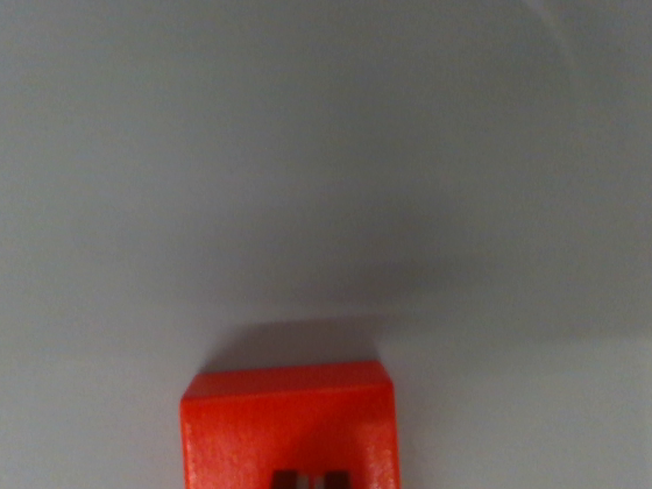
In camera coordinates, the pale grey worktop at 309,141 has a depth of 16 centimetres.
Seen from the camera, the surface at 1,316 lies at a depth of 16 centimetres.
Seen from the camera, the surface at 552,402 lies at a depth of 17 centimetres.
The distance from the camera to the red block at 290,438 is 15 centimetres.
